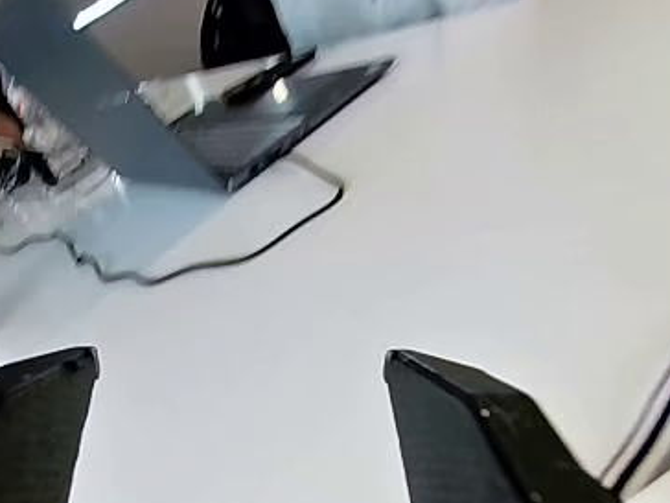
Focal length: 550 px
Euclidean the surface at column 437, row 11–the surface at column 107, row 293: 56.4 cm
the surface at column 632, row 487 distance from the surface at column 271, row 266: 28.5 cm
the surface at column 437, row 409 range from camera: 8.1 cm
the surface at column 107, row 293 or the surface at column 54, row 443 nearer camera: the surface at column 54, row 443
range to the surface at column 267, row 240: 46.4 cm
depth of the surface at column 632, row 487: 19.0 cm
3D distance between the surface at column 437, row 409 and the surface at column 54, row 443: 5.7 cm
farther of the surface at column 271, row 266 and the surface at column 437, row 11: the surface at column 437, row 11
